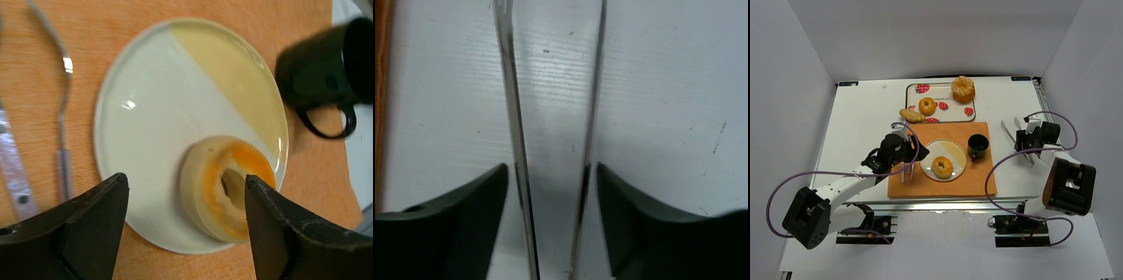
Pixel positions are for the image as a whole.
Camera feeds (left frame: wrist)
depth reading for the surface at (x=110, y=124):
22.3 cm
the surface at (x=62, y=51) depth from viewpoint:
21.1 cm
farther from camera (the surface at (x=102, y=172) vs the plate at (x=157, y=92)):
the plate at (x=157, y=92)
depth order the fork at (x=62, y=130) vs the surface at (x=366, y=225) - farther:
the surface at (x=366, y=225)
